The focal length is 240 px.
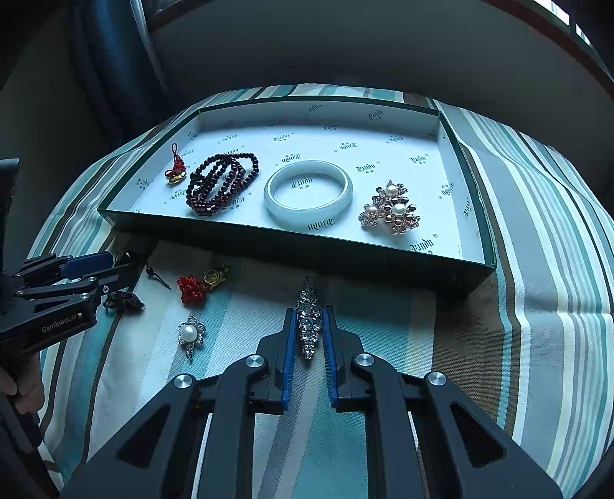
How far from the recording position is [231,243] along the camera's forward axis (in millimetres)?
143

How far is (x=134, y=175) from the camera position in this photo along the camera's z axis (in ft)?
0.67

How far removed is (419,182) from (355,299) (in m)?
0.12

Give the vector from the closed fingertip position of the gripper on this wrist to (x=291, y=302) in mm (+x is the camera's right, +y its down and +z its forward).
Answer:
(-12, -10, 7)

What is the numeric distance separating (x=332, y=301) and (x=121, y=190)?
0.25 metres

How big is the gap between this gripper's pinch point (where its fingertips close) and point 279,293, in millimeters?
27

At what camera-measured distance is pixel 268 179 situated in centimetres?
19.9

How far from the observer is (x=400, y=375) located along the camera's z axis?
7.0cm

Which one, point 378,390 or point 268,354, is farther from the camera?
point 268,354

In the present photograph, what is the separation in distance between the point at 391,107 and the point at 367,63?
0.46 metres

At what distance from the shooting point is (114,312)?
0.14m

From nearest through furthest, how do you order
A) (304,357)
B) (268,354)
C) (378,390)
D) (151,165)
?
(378,390) → (268,354) → (304,357) → (151,165)

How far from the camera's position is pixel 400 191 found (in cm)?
15.1

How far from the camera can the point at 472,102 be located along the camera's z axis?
45.5 centimetres

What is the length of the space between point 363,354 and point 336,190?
0.14 metres

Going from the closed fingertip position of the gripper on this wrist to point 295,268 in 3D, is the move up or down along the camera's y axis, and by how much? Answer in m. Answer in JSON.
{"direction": "up", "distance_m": 0.030}

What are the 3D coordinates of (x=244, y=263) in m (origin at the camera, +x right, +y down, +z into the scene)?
(-0.044, 0.004, 0.154)

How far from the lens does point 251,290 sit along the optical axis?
0.468 ft

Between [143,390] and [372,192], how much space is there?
22.4cm

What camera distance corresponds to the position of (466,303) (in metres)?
0.12

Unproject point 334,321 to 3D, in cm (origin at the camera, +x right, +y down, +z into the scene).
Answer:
(1.2, 3.0, 10.6)

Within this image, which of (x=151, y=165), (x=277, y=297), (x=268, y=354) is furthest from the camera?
(x=151, y=165)

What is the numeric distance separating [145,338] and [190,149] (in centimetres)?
24.4

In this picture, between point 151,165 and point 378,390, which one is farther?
point 151,165

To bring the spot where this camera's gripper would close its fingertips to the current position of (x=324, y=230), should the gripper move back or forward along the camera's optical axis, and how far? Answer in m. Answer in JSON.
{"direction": "forward", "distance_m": 0.032}

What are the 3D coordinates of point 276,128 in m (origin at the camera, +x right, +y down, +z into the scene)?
(-0.040, -0.158, 0.257)
